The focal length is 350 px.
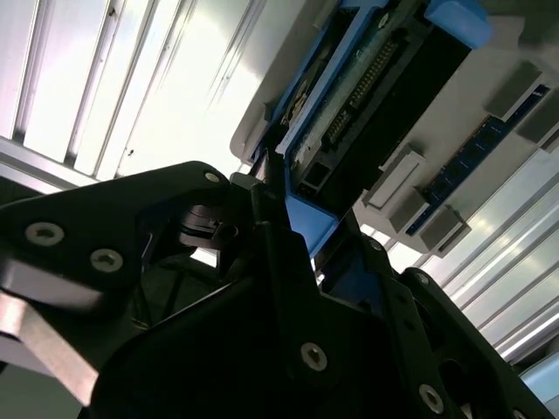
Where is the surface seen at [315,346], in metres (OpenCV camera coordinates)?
(0.007, 0.026, 0.065)

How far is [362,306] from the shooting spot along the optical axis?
102 millimetres

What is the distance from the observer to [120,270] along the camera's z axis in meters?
0.06

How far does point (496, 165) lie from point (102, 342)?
0.30 meters

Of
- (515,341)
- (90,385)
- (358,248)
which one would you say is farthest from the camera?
(515,341)

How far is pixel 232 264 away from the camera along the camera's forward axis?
3.91 inches

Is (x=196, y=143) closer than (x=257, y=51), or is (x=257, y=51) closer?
(x=257, y=51)

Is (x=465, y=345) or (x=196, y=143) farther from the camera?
(x=196, y=143)

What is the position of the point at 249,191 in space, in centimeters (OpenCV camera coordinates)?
(-1.0, -0.5, 11.7)

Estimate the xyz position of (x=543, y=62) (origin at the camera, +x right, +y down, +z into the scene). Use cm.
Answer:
(8.8, -4.8, 11.3)

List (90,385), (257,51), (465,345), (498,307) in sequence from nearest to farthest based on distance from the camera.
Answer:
(90,385) → (465,345) → (257,51) → (498,307)

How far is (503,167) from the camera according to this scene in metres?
0.28

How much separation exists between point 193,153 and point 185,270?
44.91 inches

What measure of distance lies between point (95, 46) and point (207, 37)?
0.08 meters

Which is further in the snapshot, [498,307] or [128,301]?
[498,307]

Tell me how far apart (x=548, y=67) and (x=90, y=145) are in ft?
0.94

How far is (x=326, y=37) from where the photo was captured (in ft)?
0.66

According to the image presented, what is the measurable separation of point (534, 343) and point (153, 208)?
0.47 meters

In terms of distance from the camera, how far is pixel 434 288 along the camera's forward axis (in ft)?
0.38

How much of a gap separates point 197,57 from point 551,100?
253mm

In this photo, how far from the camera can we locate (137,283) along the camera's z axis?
0.07m

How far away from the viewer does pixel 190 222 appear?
102mm

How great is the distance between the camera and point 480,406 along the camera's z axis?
0.274 feet
